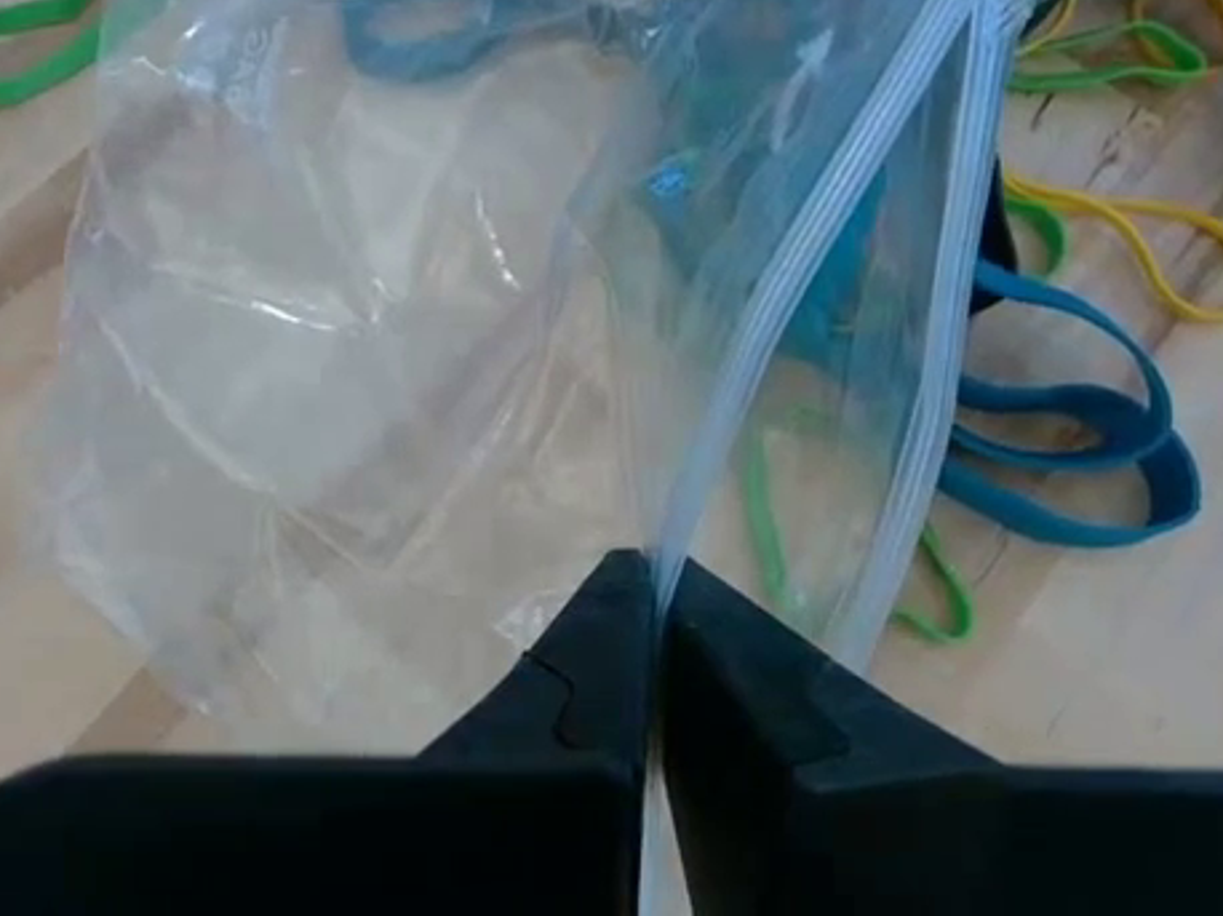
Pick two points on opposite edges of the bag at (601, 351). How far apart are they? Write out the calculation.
Actual size ≈ 22.4 cm
Edge pixels: (60, 365), (960, 343)
Size in pixels = √((960 - 60)² + (365 - 343)²) = 900 px
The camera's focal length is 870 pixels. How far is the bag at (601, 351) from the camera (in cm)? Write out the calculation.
Depth = focal length · actual size / size in pixels = 870 · 22.4 / 900 = 21.7 cm
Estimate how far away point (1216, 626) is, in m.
0.204
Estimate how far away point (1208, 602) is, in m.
0.206
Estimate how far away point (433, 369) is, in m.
0.219
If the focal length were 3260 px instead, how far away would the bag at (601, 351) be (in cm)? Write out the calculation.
Depth = focal length · actual size / size in pixels = 3260 · 22.4 / 900 = 81.1 cm
